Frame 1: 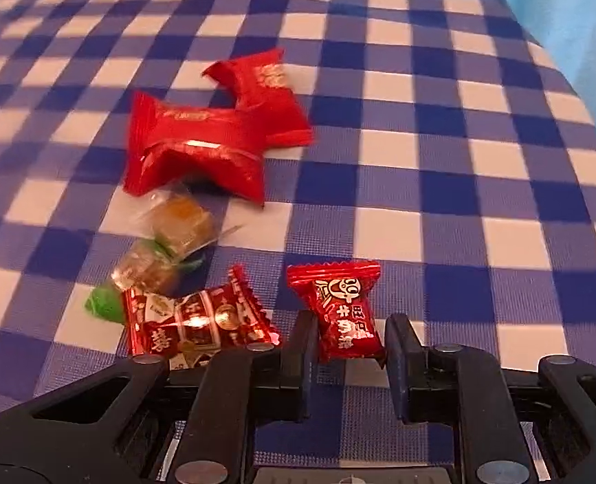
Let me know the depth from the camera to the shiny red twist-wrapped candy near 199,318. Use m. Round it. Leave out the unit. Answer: 0.17
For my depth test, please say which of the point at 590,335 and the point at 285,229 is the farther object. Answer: point at 285,229
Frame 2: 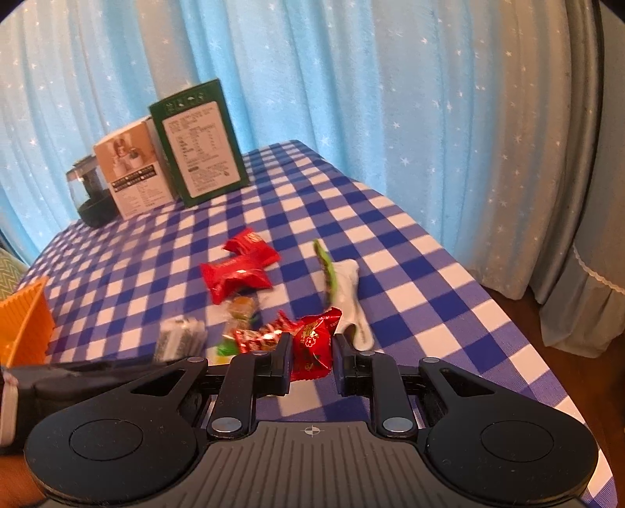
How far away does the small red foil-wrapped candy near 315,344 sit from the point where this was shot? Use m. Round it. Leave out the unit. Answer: 0.13
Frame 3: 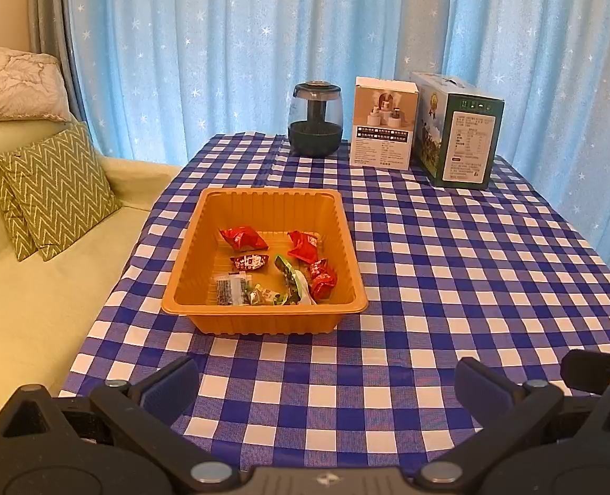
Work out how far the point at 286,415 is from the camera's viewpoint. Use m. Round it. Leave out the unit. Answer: 0.36
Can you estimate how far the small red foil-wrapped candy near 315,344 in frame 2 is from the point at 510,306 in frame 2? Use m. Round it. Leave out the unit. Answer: 1.29
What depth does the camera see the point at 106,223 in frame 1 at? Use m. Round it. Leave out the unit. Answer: 0.22
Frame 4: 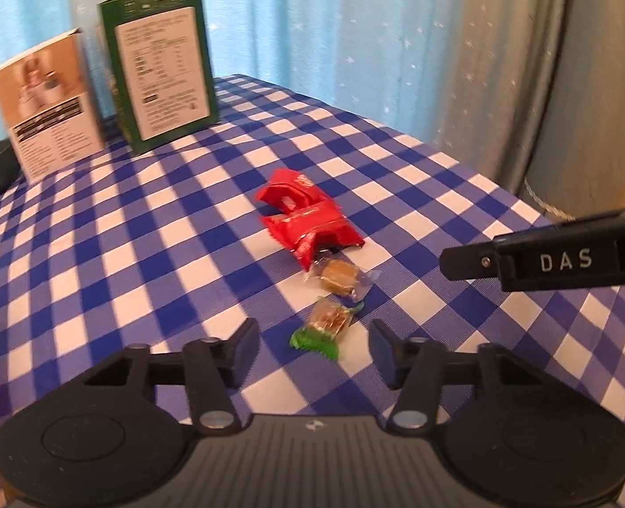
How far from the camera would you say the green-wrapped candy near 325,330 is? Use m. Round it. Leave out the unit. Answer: 0.18
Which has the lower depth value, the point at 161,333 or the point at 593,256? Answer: point at 593,256
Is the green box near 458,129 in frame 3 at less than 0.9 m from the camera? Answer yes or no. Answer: Yes.
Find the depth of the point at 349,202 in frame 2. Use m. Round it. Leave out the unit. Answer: 0.39
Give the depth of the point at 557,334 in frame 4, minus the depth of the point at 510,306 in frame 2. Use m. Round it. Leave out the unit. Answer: -0.89
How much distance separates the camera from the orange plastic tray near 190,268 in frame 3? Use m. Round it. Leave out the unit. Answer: 0.46
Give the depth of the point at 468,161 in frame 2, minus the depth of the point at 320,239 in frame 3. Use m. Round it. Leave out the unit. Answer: 0.19
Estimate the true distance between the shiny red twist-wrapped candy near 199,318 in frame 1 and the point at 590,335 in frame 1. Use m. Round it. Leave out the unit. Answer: 0.15
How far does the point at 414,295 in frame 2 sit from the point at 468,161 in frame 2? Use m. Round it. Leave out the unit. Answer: 0.79
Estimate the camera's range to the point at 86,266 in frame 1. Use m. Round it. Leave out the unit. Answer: 0.21
